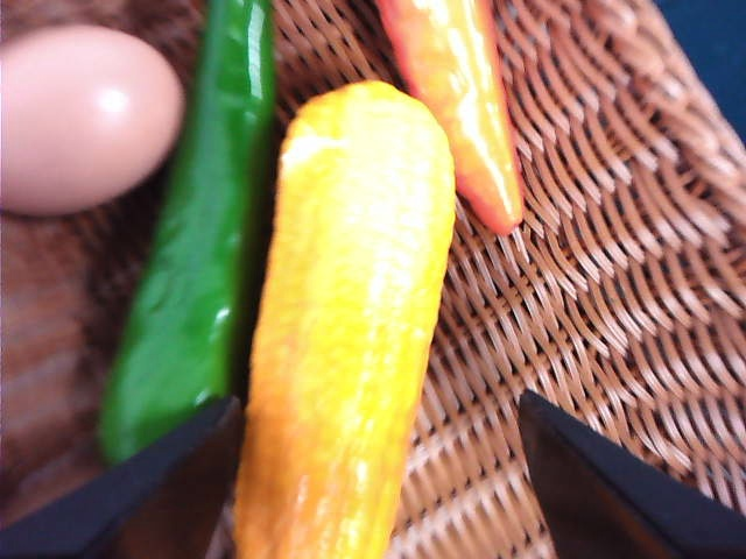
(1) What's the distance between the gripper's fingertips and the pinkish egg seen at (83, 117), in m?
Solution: 0.11 metres
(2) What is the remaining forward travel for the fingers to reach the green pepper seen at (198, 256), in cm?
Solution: 2 centimetres
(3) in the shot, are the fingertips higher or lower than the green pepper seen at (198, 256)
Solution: lower
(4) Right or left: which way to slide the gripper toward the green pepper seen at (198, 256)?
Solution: left
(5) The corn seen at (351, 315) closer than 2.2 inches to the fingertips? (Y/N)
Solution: Y
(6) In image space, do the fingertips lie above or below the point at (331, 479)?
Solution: above
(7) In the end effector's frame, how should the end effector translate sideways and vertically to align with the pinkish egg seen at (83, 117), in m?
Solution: 0.08 metres to the left / 0.06 metres up
